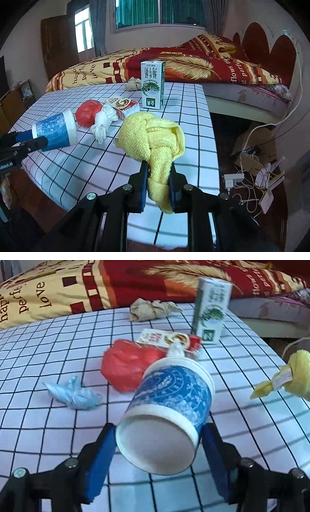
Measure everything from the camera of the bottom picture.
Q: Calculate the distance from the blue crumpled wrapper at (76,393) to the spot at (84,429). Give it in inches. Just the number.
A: 1.9
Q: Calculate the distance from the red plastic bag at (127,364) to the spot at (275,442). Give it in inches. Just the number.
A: 8.9
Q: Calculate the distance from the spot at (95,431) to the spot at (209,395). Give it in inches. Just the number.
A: 6.0
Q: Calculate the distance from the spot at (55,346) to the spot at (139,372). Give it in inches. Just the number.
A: 9.7
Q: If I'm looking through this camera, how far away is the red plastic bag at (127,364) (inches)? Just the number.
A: 9.6
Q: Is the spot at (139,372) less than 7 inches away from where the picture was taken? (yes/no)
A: no
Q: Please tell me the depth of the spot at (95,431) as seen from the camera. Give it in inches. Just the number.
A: 8.8
